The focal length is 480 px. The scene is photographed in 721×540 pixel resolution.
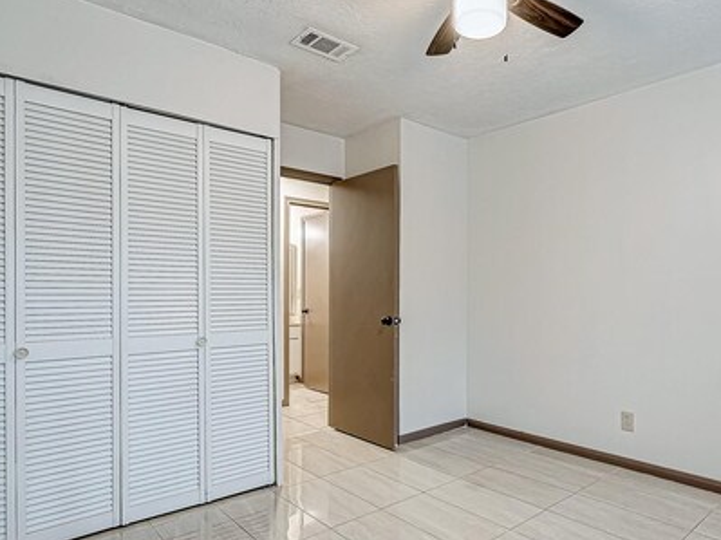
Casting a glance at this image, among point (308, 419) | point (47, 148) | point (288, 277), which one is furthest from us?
point (288, 277)

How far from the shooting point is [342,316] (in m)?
4.20

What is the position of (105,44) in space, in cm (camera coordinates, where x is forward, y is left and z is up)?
(259, 119, 108)

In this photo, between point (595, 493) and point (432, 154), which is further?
point (432, 154)

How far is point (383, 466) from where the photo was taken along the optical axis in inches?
128

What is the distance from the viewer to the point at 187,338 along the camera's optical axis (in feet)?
9.14

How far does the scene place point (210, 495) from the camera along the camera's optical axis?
282cm

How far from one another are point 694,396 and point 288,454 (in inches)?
111

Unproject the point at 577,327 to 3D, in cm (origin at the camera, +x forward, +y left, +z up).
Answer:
(331, -160, -43)

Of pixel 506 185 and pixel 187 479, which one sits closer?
pixel 187 479

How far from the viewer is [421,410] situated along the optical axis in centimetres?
384

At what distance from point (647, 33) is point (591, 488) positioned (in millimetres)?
2606

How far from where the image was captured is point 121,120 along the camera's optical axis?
104 inches

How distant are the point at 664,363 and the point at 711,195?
108cm

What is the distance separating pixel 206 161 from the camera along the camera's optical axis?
2.87 meters

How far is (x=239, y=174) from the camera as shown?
2977 mm

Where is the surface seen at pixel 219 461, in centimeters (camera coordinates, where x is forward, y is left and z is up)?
(285, 77, -110)

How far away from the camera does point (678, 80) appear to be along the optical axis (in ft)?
9.15

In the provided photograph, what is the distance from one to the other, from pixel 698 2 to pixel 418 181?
2.19 metres

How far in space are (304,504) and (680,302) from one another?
257 centimetres

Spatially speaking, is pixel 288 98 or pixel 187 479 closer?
pixel 187 479

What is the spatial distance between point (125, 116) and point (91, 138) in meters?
0.20

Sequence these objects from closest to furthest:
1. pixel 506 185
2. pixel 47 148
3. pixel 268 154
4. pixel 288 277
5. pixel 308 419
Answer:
1. pixel 47 148
2. pixel 268 154
3. pixel 506 185
4. pixel 308 419
5. pixel 288 277
